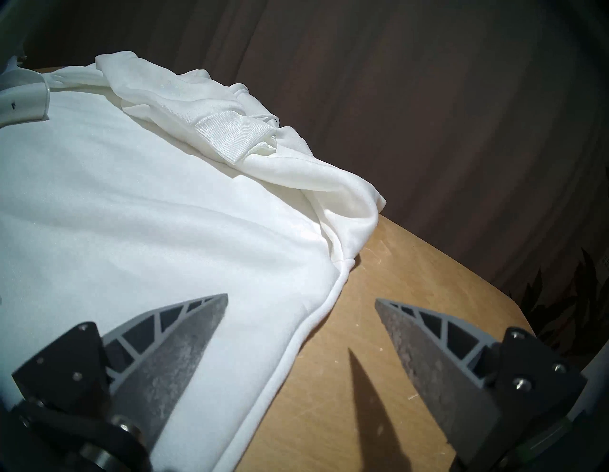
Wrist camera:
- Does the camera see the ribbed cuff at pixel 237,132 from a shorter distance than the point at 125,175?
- Nope.
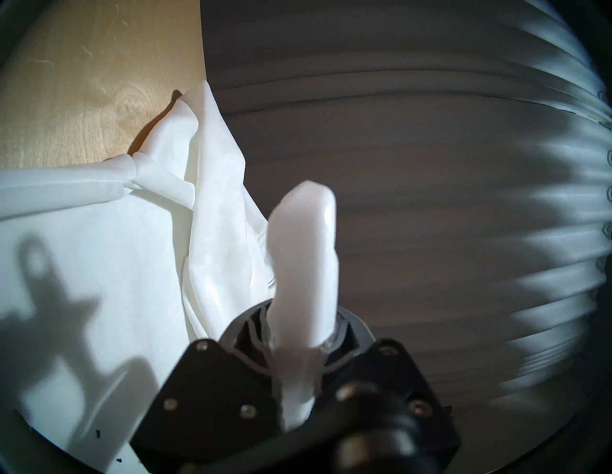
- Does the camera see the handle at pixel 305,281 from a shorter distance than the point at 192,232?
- Yep.
